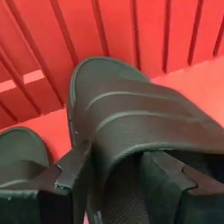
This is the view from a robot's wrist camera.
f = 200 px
Q: The black slide at <150, 124>: does the gripper go up or down in its camera picture to point straight at it?
1) down
2) up
A: 2)
Q: So is the black slide at <150, 124> left of the fingers, or right of them?
1) left
2) right
A: 2)
